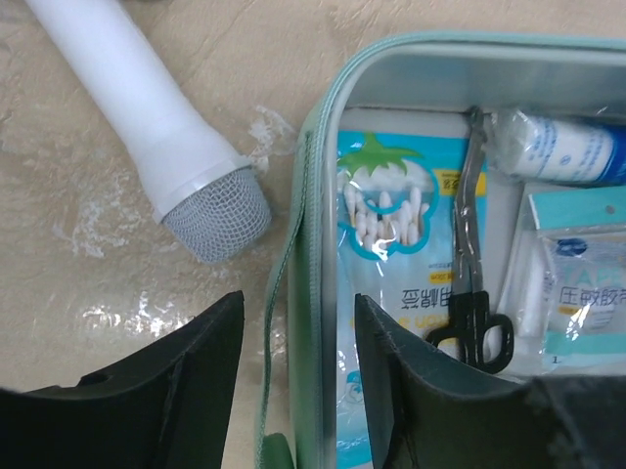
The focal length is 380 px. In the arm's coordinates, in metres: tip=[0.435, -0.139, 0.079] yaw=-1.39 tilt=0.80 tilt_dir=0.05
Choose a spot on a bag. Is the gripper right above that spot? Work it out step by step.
Bag: at (442, 72)
Where the gripper would land: (298, 300)
Error right in the picture ≈ 0.052 m
Error up in the picture ≈ 0.087 m
Picture right, in the arm's axes = (cos(yaw), sin(yaw)) = (cos(-1.39), sin(-1.39)) = (0.180, -0.984)
Picture up, in the arm's axes = (-sin(yaw), cos(yaw)) = (0.984, 0.180)
Move = error right · picture right + error up · picture up = 0.052 · (0.180, -0.984) + 0.087 · (0.984, 0.180) = (0.095, -0.036) m
Goal = tip + move = (0.435, -0.139) + (0.095, -0.036) = (0.530, -0.175) m
Length of the move = √(0.095² + (-0.036)²) = 0.102 m
Lined up (within 0.02 m)? 0.102 ≥ 0.02, so no
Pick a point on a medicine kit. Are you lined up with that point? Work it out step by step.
Medicine kit: at (460, 170)
Where the gripper would land: (298, 300)
Error right in the picture ≈ 0.089 m
Error up in the picture ≈ 0.058 m
Picture right, in the arm's axes = (cos(yaw), sin(yaw)) = (cos(-1.39), sin(-1.39)) = (0.180, -0.984)
Picture up, in the arm's axes = (-sin(yaw), cos(yaw)) = (0.984, 0.180)
Move = error right · picture right + error up · picture up = 0.089 · (0.180, -0.984) + 0.058 · (0.984, 0.180) = (0.073, -0.077) m
Goal = tip + move = (0.435, -0.139) + (0.073, -0.077) = (0.508, -0.216) m
Length of the move = √(0.073² + (-0.077)²) = 0.106 m
Lined up (within 0.02 m)? 0.106 ≥ 0.02, so no
